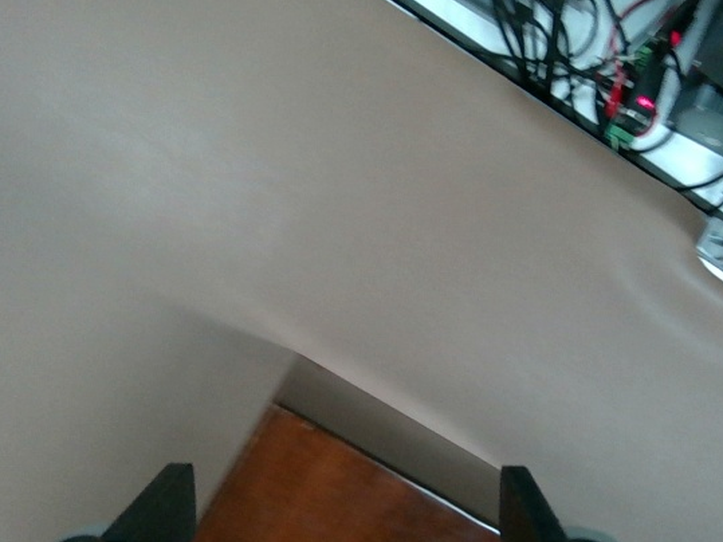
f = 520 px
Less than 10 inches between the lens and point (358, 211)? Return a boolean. False
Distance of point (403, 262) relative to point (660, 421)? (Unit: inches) ~13.0 inches
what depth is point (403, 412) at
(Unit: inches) ~20.8 inches
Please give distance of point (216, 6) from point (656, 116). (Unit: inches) ~18.0 inches
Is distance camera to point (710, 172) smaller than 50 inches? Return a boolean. True
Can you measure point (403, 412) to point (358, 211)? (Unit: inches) ~8.3 inches
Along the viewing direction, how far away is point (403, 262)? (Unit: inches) ~21.0 inches
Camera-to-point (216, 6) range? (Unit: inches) ~20.9 inches
